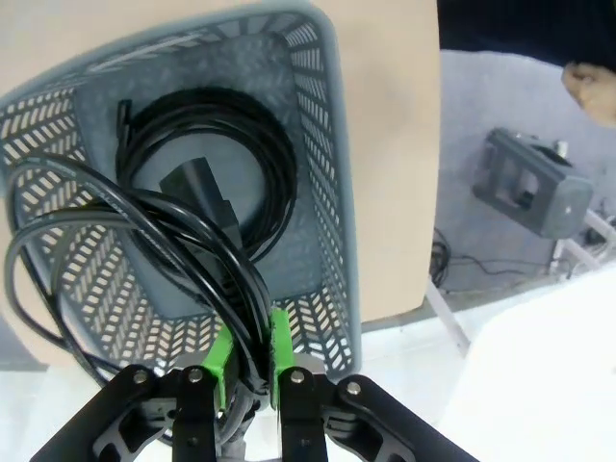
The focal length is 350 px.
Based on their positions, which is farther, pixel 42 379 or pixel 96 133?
pixel 42 379

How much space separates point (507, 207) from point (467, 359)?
2.957ft

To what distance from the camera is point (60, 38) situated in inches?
8.55

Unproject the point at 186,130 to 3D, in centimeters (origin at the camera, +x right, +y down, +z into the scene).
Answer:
(-9.6, -8.7, 25.7)

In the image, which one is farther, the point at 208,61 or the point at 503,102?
the point at 503,102

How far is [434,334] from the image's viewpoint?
161.3 cm

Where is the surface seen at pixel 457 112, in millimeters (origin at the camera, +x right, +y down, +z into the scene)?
(566, -485, 1188)

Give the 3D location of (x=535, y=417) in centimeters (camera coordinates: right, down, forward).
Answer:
(44.7, 34.8, 52.3)

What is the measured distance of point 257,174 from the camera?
31.9 centimetres

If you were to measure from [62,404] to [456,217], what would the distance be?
83.82 inches

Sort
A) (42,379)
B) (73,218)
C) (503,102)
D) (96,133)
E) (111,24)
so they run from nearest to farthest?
(73,218) < (111,24) < (96,133) < (503,102) < (42,379)

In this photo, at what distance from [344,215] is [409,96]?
0.165 metres

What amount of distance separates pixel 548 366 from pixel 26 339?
91.5cm

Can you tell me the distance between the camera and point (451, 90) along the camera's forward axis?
1138 millimetres

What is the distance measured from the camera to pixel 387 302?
44.3cm

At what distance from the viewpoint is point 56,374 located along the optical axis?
1.462 m

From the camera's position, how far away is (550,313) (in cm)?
51.9

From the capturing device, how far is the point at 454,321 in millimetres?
866

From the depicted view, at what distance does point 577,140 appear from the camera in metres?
1.309

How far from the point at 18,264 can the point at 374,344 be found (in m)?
1.521

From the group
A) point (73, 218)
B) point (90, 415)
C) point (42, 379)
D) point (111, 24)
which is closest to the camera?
point (90, 415)

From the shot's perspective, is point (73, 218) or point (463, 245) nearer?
point (73, 218)

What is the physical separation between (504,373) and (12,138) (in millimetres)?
795
